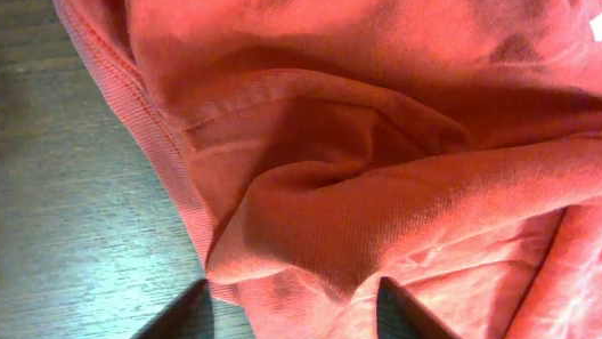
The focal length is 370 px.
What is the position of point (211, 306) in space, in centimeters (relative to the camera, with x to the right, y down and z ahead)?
(-2.3, 3.5, 9.3)

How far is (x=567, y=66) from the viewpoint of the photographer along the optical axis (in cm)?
14.3

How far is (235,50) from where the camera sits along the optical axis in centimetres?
12.9

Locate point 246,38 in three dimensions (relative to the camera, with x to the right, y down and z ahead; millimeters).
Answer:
(-19, -45, 127)

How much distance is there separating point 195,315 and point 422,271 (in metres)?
0.140

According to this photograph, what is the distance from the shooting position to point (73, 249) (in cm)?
17.7

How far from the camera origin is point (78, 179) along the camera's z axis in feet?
0.524

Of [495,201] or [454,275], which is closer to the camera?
[495,201]

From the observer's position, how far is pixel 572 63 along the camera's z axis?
0.470 feet

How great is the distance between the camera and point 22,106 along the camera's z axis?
0.470 feet

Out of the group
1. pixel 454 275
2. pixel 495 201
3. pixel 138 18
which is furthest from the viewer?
pixel 454 275

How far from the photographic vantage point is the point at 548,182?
0.462ft

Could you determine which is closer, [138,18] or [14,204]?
[138,18]

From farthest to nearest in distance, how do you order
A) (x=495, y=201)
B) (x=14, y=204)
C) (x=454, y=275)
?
1. (x=454, y=275)
2. (x=14, y=204)
3. (x=495, y=201)

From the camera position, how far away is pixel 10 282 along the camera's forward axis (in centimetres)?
18.4

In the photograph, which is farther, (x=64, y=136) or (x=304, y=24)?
(x=64, y=136)

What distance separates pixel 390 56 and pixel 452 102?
0.110 feet

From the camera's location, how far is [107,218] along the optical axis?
17.0 cm

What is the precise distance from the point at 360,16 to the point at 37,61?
0.120m

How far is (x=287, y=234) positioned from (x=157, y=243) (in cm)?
8.7

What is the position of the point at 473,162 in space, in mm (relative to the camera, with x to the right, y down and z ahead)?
(64, -3, 137)

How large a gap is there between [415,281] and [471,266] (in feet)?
0.098

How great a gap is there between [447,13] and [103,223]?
170 millimetres
